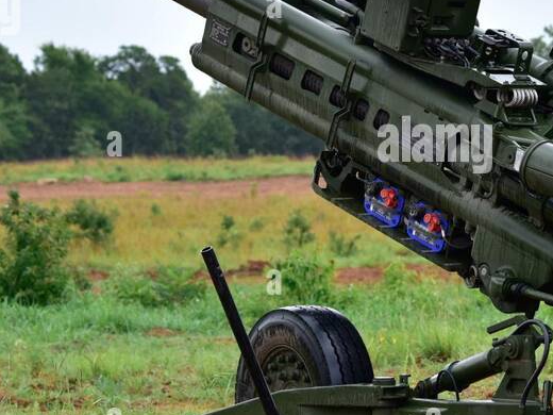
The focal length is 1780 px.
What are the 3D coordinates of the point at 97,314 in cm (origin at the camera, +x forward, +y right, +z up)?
(1979, -195, -117)

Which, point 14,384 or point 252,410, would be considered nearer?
point 252,410

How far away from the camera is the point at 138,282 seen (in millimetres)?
22086

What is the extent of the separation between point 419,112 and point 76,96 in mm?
52433

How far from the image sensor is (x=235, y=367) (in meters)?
16.4

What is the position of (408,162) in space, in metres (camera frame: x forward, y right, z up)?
(10.68, 0.79, 0.27)

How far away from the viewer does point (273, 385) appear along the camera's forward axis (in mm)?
10880

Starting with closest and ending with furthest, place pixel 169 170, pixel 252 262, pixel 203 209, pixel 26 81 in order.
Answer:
pixel 252 262 → pixel 203 209 → pixel 169 170 → pixel 26 81

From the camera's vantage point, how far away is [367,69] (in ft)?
35.5

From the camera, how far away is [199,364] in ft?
54.6

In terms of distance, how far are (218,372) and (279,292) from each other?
4.41m

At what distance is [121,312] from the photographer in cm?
1986

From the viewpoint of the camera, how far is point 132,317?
19.7 m

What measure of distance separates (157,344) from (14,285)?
11.0 feet

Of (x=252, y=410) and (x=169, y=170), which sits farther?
(x=169, y=170)

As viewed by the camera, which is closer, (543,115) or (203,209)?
(543,115)

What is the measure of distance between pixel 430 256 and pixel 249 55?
1.89 m

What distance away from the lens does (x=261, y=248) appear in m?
29.7

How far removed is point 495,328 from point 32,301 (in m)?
11.8

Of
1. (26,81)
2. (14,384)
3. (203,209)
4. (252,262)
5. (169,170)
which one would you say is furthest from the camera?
(26,81)

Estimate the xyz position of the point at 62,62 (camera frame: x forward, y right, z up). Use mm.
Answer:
(64773, -7648, 5205)

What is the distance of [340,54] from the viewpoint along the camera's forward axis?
36.1ft

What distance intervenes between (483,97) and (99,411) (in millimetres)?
5587
